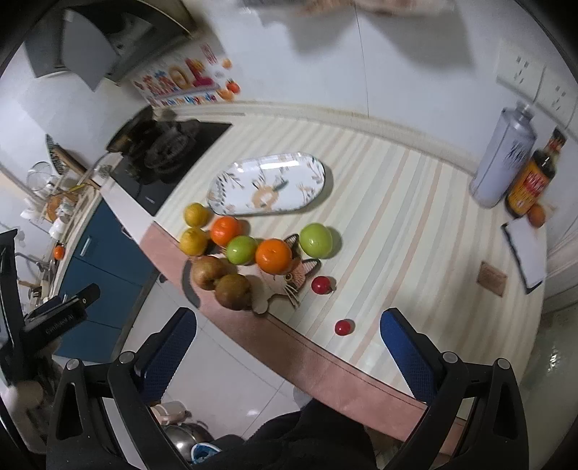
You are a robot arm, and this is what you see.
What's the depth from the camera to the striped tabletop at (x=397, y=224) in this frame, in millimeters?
384 millimeters.
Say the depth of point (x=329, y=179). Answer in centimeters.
47 centimeters.
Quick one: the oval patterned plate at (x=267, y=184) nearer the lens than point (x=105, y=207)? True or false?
True.
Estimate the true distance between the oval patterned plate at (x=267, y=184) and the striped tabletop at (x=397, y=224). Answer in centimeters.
29 centimeters.
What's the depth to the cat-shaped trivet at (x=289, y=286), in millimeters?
395 millimeters.
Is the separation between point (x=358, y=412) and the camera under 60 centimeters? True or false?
True.
